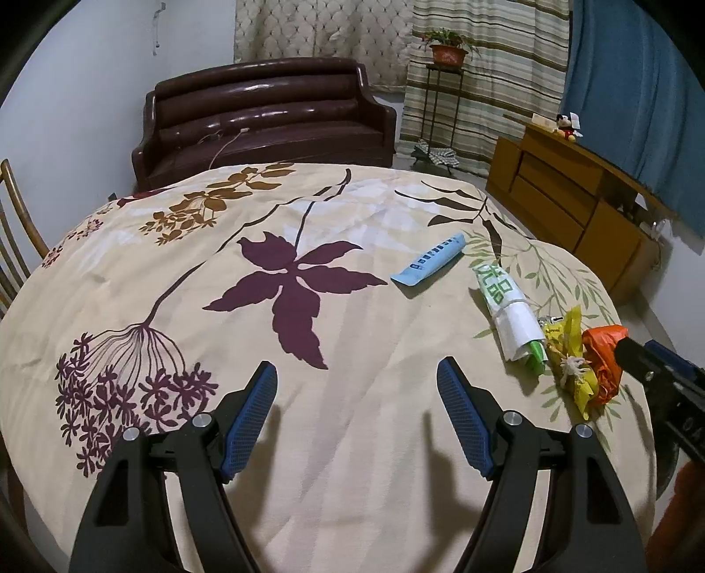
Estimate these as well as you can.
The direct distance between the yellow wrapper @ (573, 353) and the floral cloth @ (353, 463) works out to 15.7cm.
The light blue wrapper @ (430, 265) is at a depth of 20.0cm.
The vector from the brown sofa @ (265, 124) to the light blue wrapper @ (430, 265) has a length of 212.7cm.
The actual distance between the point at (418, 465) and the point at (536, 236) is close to 180.3cm.
